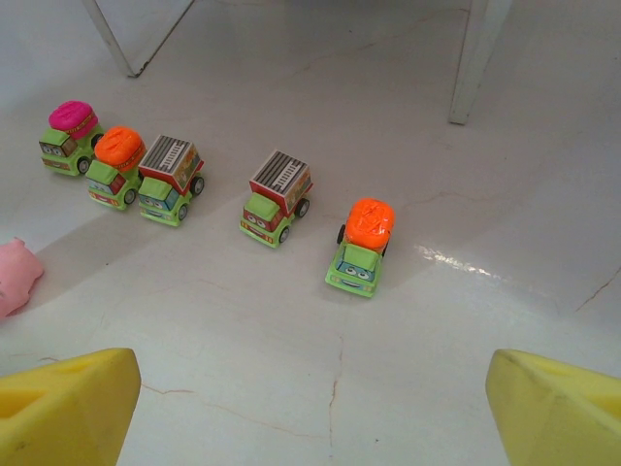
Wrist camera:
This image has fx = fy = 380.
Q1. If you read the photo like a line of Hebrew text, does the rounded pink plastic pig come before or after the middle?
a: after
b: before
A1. a

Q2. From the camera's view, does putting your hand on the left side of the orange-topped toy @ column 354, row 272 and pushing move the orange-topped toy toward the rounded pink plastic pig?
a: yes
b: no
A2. b

